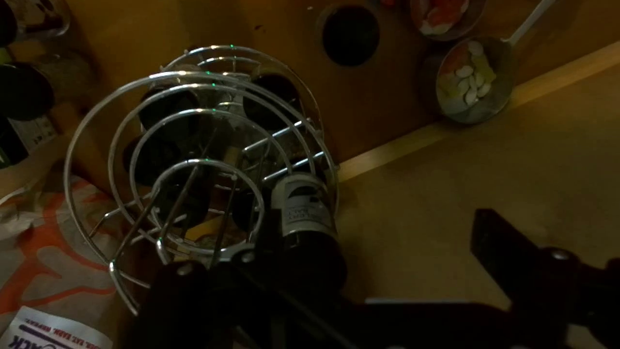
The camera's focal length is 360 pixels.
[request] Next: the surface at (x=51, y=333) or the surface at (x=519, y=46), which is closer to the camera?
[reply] the surface at (x=51, y=333)
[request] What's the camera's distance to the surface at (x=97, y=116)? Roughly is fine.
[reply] 15 inches
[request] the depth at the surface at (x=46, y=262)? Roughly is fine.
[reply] 12 inches
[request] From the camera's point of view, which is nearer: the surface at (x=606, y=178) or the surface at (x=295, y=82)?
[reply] the surface at (x=606, y=178)
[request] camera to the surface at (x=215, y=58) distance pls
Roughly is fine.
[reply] 14 inches
